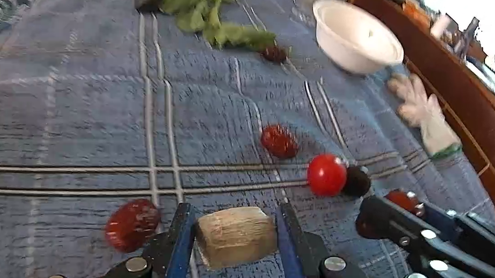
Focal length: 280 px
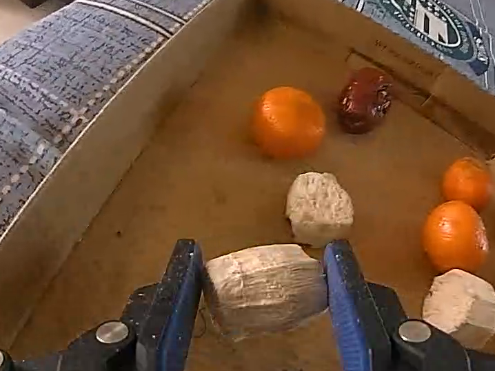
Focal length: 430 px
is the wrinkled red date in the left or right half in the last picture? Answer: Right
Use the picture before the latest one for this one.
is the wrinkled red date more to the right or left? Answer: Left
